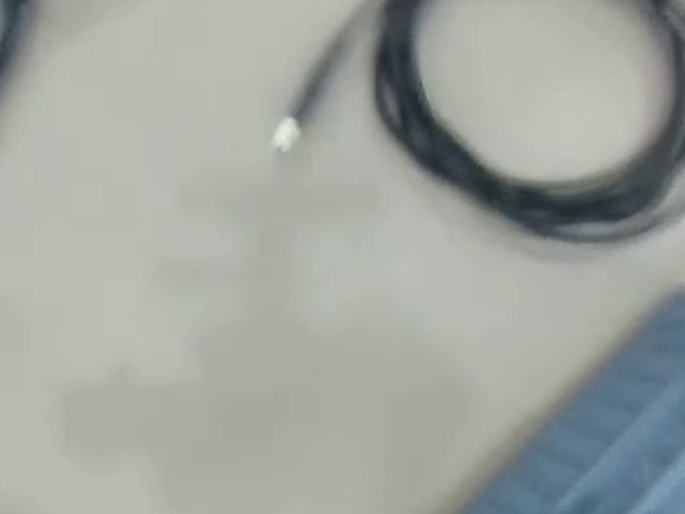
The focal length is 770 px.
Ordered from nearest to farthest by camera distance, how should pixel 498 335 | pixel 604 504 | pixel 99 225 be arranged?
pixel 604 504, pixel 99 225, pixel 498 335

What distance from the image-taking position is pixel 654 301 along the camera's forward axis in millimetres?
366

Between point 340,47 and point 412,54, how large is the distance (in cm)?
3.3

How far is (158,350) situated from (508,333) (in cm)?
15.9

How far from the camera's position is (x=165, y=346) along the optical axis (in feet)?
1.088

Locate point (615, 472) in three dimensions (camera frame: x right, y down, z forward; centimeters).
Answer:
(10.2, 7.5, 26.6)

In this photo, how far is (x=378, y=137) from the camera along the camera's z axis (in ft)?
1.145

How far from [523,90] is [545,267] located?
84 mm

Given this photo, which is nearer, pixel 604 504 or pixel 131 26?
pixel 604 504

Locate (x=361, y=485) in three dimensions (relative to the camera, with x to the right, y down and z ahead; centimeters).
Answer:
(1.0, 10.3, 34.2)

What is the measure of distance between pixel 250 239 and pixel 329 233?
0.035 meters

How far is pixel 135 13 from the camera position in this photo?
0.336m

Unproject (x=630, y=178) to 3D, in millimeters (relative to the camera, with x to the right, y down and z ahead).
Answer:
(139, -41, 357)

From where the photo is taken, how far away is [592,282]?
1.186ft

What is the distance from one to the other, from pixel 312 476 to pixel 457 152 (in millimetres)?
158

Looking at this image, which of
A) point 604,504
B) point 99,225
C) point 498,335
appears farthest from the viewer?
point 498,335

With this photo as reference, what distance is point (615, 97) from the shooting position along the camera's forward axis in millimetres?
367

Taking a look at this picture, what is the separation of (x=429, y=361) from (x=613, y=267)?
0.103 m

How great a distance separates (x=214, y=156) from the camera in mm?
338

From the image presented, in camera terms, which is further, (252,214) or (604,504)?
(252,214)

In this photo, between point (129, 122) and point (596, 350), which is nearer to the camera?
point (129, 122)

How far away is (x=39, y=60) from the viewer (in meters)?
0.329

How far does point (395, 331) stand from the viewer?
13.64 inches
